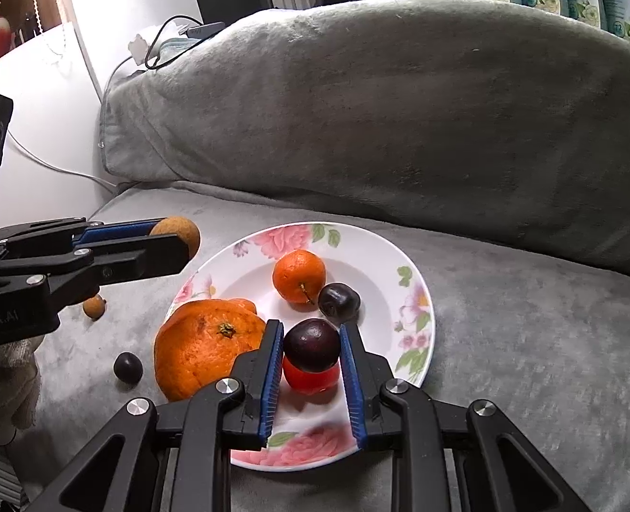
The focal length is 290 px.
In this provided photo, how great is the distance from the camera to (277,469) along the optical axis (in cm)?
10.8

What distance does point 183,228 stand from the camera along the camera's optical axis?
12.9 centimetres

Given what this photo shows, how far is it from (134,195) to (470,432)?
0.551 meters

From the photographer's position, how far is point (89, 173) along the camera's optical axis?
1.383ft

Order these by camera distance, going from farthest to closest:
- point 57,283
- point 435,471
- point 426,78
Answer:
point 426,78, point 57,283, point 435,471

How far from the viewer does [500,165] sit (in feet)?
0.594

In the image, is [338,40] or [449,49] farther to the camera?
[338,40]

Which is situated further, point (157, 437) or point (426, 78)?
point (426, 78)

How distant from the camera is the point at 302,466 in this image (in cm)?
10.8

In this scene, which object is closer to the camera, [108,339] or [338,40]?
[338,40]

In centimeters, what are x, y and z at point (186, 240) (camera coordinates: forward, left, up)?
(12.6, 5.9, 0.7)

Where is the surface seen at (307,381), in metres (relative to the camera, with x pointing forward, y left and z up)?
(0.144, 0.004, -0.066)

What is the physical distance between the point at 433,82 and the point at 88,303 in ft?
1.204

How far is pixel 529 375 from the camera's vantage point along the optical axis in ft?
0.440

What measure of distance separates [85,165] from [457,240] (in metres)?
0.601

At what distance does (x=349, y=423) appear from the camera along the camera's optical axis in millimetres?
128

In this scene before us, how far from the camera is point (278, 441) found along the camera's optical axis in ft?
0.419

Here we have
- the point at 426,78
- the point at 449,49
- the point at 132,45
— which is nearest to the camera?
the point at 449,49

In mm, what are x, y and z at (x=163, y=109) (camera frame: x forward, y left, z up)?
(304, 191, 186)

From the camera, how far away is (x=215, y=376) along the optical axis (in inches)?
4.71

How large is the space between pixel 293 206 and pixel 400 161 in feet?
0.439

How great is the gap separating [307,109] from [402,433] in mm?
231

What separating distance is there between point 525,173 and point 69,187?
2.132 feet
